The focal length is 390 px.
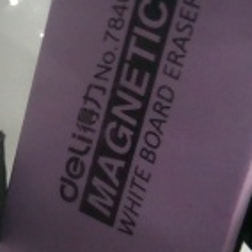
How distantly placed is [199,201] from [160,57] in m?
0.028

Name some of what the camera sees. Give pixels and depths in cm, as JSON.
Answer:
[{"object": "eraser", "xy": [135, 144], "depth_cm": 7.7}]

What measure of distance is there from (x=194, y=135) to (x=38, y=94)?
0.115ft

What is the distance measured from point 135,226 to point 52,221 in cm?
1.9

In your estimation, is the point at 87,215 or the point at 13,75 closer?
the point at 87,215

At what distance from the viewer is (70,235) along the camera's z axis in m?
0.082

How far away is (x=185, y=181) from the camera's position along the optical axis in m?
0.075

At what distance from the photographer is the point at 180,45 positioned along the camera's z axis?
0.074m

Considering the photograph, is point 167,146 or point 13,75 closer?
point 167,146

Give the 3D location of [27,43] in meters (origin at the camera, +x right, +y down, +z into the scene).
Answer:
(-0.043, -0.036, 0.166)

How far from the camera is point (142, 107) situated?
77 mm

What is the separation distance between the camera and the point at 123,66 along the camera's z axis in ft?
0.255

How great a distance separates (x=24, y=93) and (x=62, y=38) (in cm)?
8.9

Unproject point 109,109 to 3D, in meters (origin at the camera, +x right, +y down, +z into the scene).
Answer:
(-0.004, -0.003, 0.079)

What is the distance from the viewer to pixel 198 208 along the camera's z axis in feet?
0.242

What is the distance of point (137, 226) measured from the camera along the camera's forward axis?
0.077 metres

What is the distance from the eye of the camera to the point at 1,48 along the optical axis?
162mm
